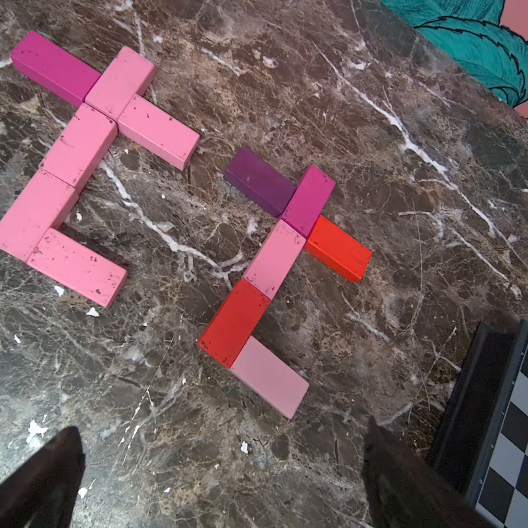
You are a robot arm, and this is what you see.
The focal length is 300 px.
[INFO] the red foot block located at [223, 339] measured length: 6 centimetres
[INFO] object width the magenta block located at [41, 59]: 3 centimetres
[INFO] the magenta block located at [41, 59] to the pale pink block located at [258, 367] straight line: 28 centimetres
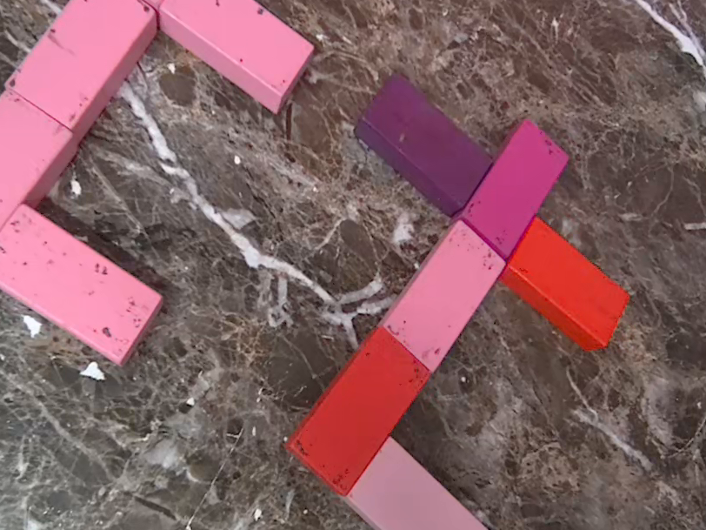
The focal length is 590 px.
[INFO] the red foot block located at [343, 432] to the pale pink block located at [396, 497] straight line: 3 centimetres
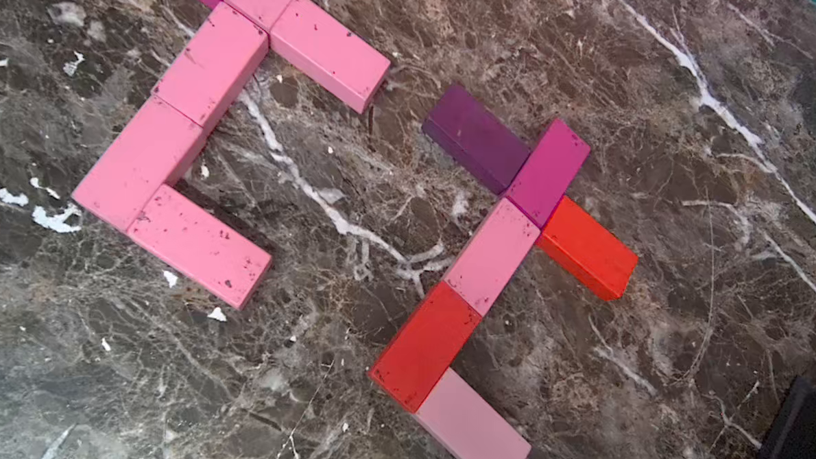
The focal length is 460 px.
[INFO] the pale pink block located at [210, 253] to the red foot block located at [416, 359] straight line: 11 centimetres
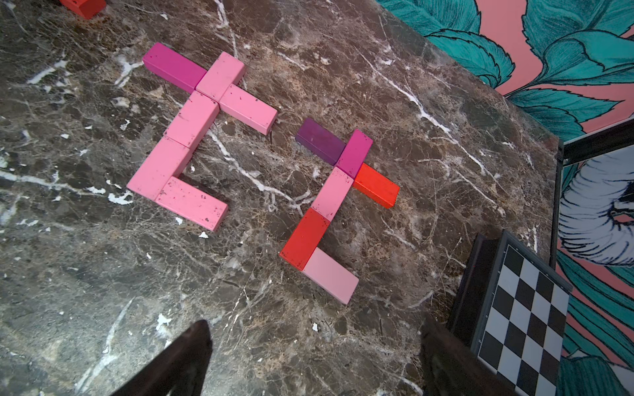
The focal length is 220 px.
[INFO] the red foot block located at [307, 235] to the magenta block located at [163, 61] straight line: 24 centimetres
